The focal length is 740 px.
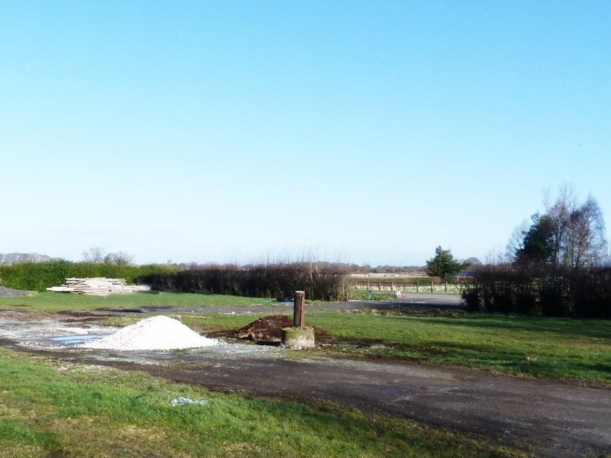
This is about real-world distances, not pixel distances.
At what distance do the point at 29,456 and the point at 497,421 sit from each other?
5292mm

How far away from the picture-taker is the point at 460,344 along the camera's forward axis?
707 inches

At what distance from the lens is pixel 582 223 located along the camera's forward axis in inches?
2521

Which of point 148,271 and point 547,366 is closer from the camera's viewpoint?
point 547,366

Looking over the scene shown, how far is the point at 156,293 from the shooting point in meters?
49.5

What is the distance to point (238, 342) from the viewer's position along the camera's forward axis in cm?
1809

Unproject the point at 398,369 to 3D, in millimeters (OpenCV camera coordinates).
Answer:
(1679, 2565, 13375)

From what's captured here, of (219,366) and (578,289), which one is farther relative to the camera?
(578,289)

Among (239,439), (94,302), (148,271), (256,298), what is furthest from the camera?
(148,271)

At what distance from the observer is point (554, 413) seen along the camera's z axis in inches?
368

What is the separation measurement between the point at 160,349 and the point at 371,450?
9426 mm

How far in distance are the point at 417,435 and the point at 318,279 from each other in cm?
3962

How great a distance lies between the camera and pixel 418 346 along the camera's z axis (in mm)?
17419

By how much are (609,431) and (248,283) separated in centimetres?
4406

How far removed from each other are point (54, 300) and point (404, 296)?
77.5 feet

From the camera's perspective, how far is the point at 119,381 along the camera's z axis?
430 inches

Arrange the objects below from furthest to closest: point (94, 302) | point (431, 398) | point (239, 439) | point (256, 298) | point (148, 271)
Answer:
point (148, 271)
point (256, 298)
point (94, 302)
point (431, 398)
point (239, 439)

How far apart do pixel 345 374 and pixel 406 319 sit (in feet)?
50.3

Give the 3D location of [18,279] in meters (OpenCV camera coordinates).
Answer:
(-20.24, 3.60, 51.71)

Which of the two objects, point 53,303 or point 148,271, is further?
point 148,271

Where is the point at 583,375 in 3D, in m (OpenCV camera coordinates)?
(4.79, 2.54, 12.80)

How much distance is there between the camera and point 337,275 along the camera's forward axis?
46.5m

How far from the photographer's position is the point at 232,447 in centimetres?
689
